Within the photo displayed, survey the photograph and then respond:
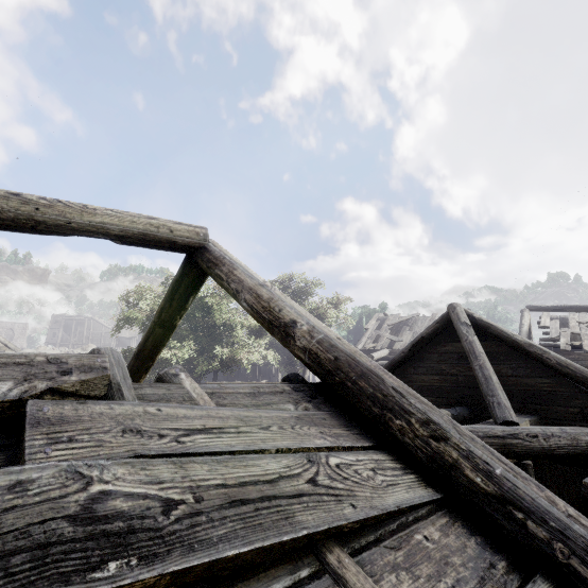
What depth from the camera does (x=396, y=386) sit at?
258 centimetres

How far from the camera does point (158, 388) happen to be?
2.11 m

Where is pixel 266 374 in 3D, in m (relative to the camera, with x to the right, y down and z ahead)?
(-3.30, 9.54, 40.19)

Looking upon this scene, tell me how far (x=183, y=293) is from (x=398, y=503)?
437 centimetres

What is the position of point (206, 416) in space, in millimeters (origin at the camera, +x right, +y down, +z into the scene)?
(-479, 667, 1830)

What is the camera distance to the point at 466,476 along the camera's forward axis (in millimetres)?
2069

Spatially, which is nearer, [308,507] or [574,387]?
[308,507]

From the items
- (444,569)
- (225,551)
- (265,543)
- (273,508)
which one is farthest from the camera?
(444,569)

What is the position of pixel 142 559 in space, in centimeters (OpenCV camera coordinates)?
(-42, 73, 92)

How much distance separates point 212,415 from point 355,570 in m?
0.95

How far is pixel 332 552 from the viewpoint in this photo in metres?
1.40

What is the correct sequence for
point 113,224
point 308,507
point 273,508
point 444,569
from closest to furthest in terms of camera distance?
point 273,508, point 308,507, point 444,569, point 113,224

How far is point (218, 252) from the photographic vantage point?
15.3ft

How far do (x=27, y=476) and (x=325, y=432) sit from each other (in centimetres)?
165

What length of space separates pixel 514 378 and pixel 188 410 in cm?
1082

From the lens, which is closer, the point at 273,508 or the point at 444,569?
the point at 273,508

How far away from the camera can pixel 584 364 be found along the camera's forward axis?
15.9 m

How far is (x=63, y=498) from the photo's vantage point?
97 centimetres

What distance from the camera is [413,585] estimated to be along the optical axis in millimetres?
1435

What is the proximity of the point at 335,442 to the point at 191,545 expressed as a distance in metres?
1.28

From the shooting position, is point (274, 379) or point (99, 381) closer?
point (99, 381)

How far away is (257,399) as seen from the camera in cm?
246

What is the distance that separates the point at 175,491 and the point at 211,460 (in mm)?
262
